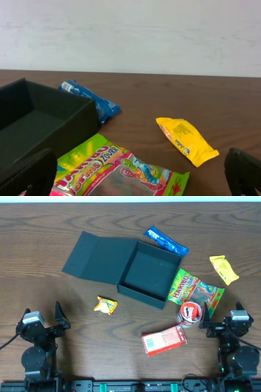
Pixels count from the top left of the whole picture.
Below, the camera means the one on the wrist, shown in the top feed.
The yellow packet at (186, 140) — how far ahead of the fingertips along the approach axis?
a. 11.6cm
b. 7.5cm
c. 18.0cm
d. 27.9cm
c
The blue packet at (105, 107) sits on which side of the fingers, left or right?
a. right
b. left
b
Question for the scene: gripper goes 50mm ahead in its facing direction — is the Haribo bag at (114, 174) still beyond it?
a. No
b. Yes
b
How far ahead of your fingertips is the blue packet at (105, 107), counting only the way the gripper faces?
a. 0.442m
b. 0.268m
b
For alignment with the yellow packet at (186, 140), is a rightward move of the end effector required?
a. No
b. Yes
b
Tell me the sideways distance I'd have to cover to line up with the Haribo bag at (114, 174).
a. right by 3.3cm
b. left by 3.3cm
b
